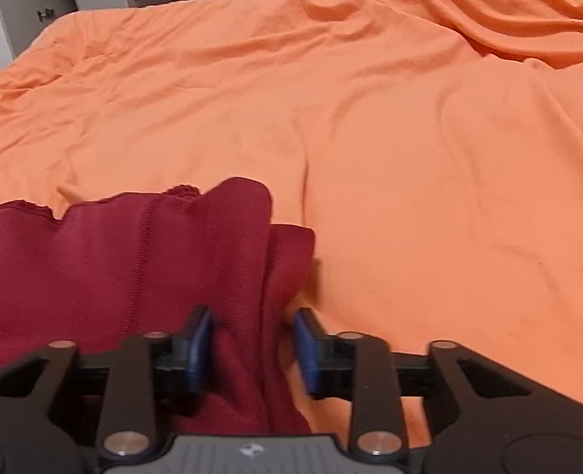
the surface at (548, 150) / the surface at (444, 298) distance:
17.3 centimeters.
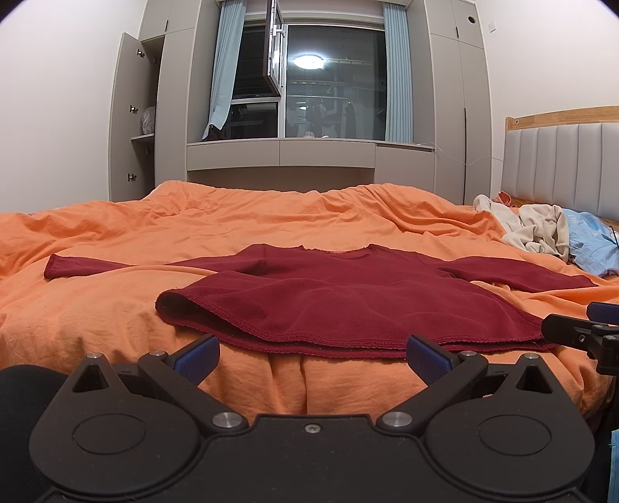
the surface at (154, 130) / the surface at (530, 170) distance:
257.7 centimeters.
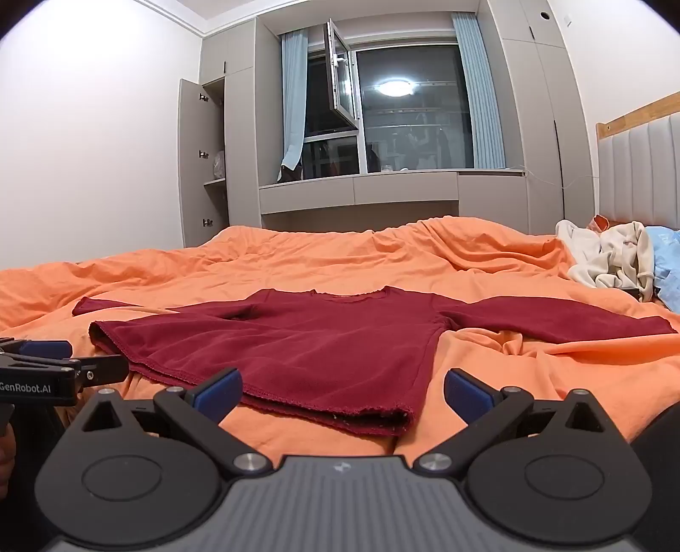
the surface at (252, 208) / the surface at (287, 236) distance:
83.0 centimeters.
